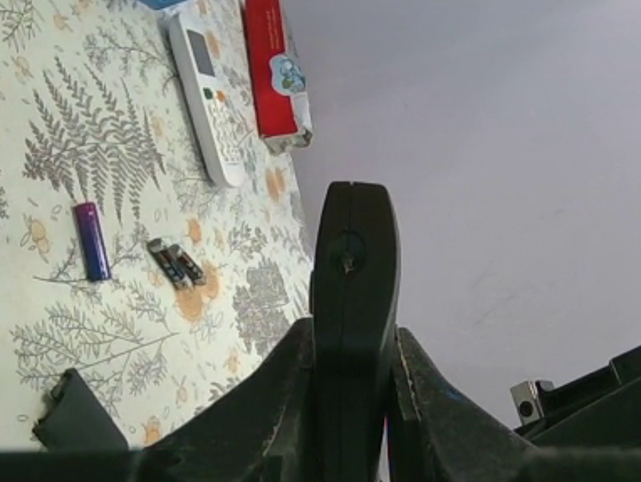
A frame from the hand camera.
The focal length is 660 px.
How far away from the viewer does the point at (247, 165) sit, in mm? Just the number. 662
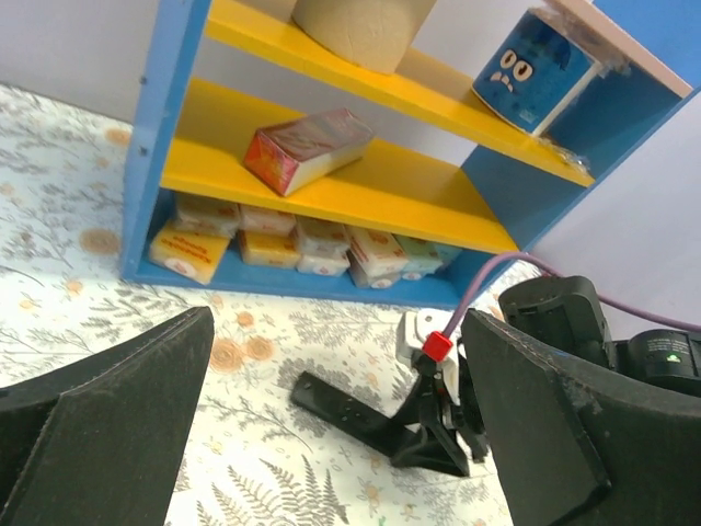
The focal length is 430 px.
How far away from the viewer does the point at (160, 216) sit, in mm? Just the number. 483
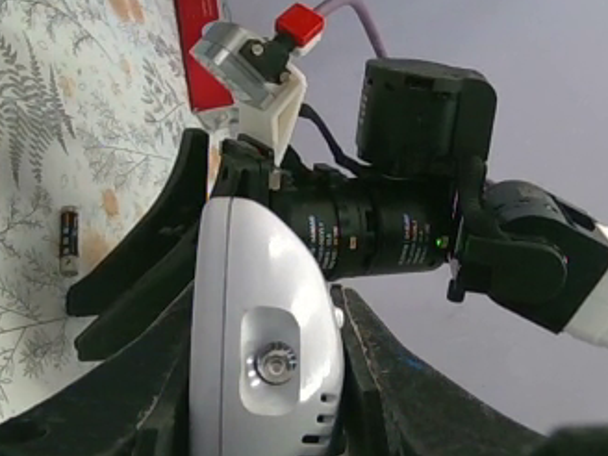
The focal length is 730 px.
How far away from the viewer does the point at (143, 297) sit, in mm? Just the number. 343
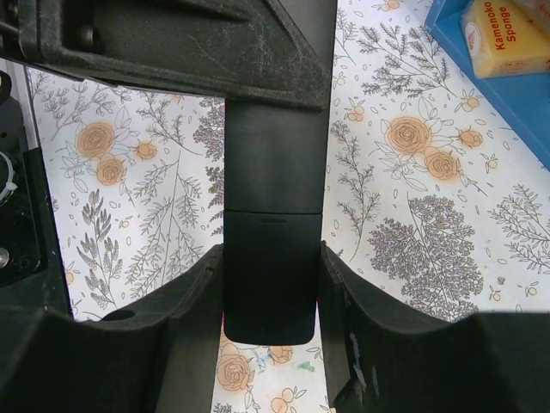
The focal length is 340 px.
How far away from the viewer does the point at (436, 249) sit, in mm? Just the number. 279
